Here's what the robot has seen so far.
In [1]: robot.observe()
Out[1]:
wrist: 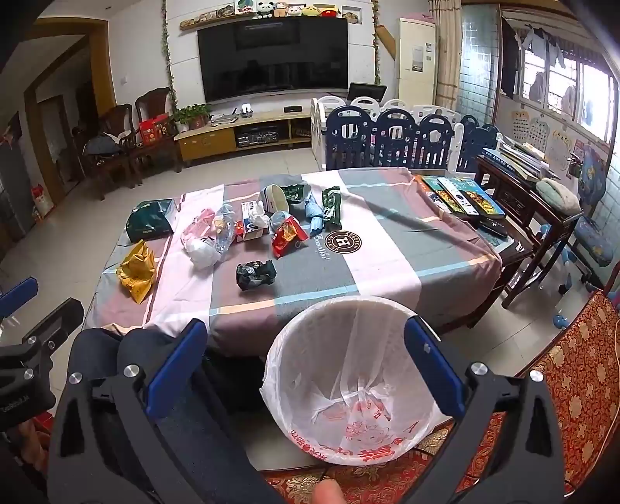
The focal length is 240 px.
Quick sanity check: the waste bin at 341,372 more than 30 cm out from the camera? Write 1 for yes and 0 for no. 1
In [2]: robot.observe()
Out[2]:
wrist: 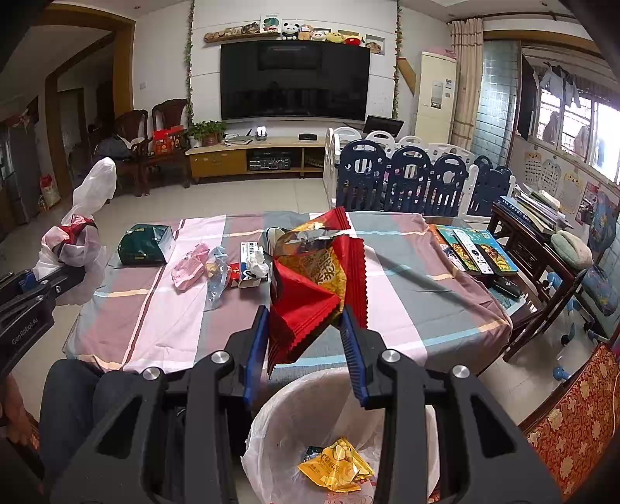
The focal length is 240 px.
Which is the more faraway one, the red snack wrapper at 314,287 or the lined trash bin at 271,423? lined trash bin
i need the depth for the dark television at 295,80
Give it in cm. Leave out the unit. 213.8
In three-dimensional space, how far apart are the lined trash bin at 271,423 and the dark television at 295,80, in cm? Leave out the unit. 283.9
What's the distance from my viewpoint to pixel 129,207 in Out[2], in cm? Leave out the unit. 198.1
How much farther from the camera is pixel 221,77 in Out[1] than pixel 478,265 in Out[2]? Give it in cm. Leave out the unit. 150.5
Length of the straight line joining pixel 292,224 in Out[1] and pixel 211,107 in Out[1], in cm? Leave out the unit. 261.3
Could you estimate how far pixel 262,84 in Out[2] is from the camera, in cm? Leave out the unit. 212.8
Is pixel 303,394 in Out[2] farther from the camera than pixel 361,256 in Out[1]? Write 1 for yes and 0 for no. 0
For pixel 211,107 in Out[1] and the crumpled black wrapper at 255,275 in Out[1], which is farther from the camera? pixel 211,107 in Out[1]
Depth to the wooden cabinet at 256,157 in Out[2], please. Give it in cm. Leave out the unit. 230.1
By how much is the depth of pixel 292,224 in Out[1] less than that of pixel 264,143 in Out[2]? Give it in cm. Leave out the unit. 173.5
